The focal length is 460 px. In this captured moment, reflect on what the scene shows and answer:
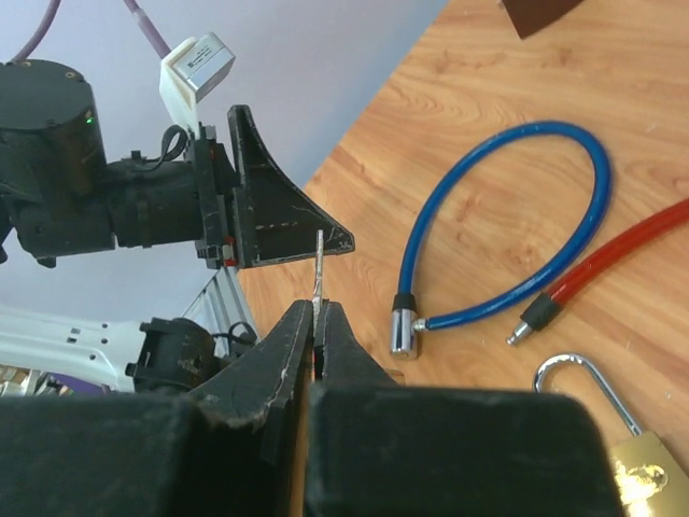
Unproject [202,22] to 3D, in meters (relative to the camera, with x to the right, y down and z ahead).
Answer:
(-0.195, -0.326, 0.625)

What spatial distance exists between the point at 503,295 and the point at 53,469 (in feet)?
1.215

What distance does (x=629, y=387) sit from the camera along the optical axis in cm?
28.8

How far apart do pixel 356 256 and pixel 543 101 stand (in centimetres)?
25.3

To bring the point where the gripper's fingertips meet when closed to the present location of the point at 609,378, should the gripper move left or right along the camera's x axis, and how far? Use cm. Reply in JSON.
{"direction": "right", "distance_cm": 18.0}

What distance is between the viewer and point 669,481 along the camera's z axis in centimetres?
24.2

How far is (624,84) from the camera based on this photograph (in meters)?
0.398

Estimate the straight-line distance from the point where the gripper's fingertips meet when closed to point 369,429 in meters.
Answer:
0.118

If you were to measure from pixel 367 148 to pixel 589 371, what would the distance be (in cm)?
43.4

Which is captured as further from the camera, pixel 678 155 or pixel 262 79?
pixel 262 79

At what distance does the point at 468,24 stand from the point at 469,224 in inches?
13.17

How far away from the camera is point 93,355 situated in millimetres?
448

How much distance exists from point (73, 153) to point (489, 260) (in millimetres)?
325

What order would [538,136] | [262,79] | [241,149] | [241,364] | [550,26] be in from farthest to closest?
[262,79] > [550,26] > [538,136] > [241,149] > [241,364]

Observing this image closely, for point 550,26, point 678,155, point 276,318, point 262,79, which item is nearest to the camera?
point 678,155

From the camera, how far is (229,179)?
30.3 centimetres

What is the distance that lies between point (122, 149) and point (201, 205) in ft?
1.482

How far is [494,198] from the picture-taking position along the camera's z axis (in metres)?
0.440

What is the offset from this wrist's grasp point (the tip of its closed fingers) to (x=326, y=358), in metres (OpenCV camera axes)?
(0.007, 0.003, -0.056)

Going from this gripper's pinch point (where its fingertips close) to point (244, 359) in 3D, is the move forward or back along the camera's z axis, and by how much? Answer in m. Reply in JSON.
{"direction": "back", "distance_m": 0.054}

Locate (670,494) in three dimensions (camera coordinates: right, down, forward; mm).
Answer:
(165, 120, 239)

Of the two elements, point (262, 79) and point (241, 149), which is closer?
point (241, 149)

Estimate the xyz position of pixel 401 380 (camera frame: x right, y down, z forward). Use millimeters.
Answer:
(50, 108, 412)

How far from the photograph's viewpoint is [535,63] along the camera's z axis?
0.489 metres

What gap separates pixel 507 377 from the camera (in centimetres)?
34.6

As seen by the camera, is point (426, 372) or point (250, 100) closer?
point (426, 372)

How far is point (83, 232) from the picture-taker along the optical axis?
0.906 feet
